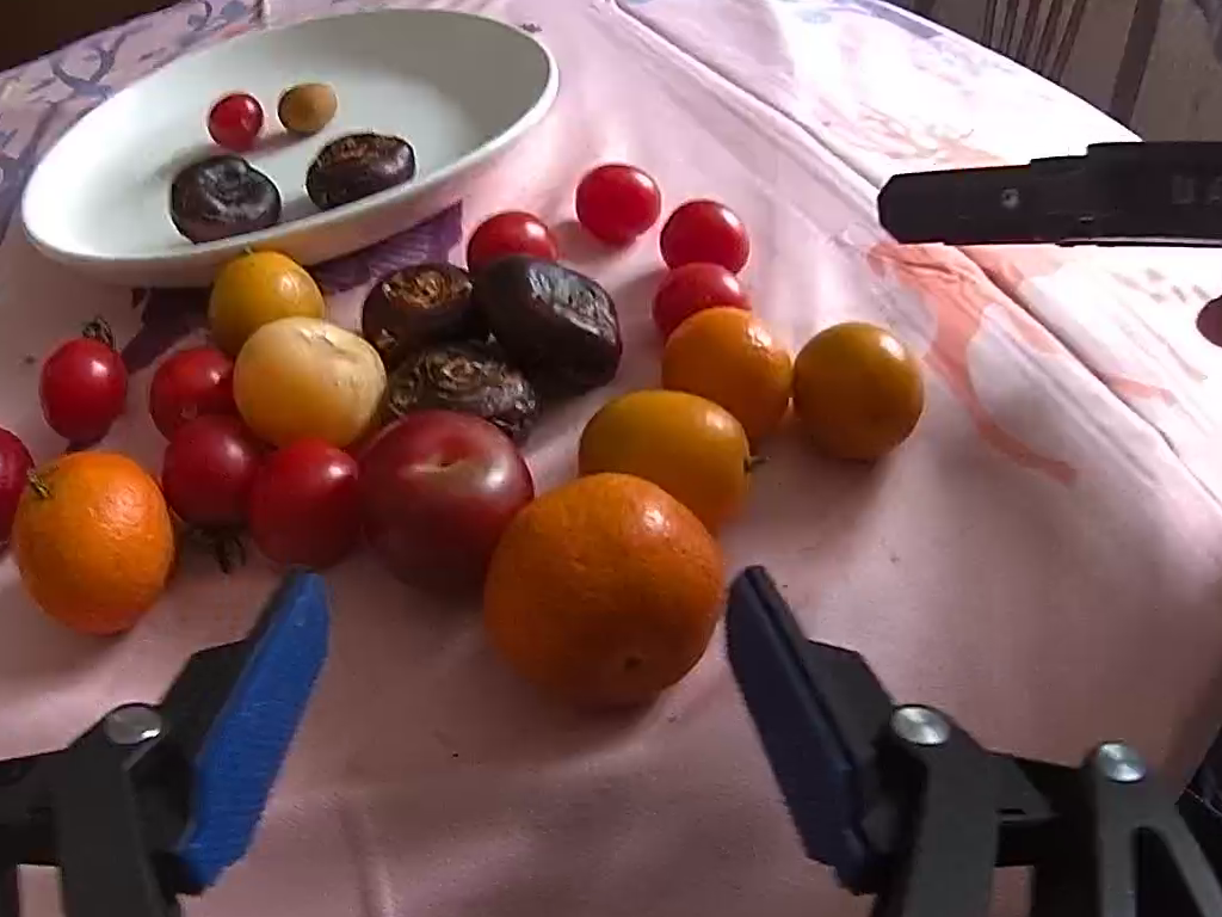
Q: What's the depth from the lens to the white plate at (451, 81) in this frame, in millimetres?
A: around 360 millimetres
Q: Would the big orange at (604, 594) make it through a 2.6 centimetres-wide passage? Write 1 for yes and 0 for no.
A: 0
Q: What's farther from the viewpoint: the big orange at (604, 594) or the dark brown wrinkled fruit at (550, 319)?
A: the dark brown wrinkled fruit
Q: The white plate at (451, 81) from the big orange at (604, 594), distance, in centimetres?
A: around 31.3 centimetres
